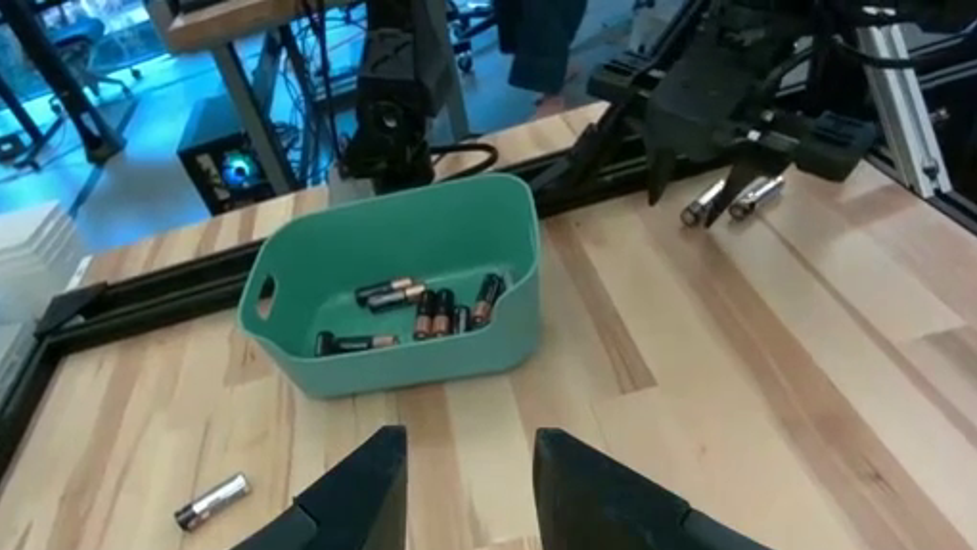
Query: If one person said the black-and-copper battery at (232,489) is left of the Duracell battery at (399,284) and another said the Duracell battery at (399,284) is left of the black-and-copper battery at (232,489), which claim would be wrong, the second claim or the first claim?
Result: The second claim
Query: Does a band rising from the image's bottom edge touch the black-and-copper battery at (232,489) before it touches the Duracell battery at (399,284)?
Result: Yes
Query: Which border of the image, left or right, is nearer to the black-and-copper battery at (232,489)?
Result: Left
